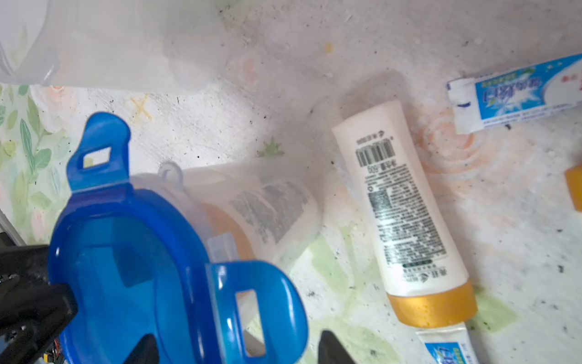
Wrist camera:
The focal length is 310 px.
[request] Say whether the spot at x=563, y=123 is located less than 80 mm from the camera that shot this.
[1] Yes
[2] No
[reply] 2
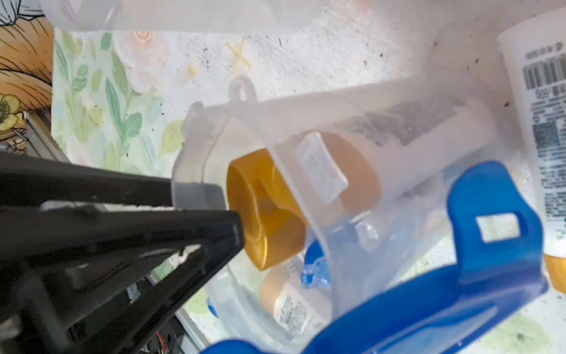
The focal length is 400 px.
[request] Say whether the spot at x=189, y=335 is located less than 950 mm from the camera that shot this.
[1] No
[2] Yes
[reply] 2
